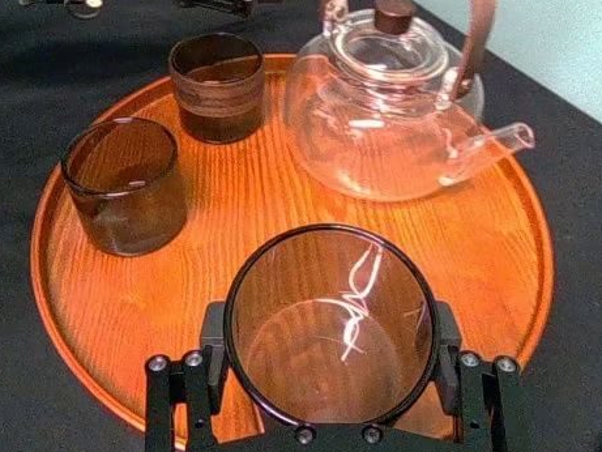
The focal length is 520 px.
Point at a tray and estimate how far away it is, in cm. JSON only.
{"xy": [114, 312], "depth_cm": 29.2}
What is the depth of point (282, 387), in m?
0.18
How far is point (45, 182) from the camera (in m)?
0.37
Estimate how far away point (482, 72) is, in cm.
49.5
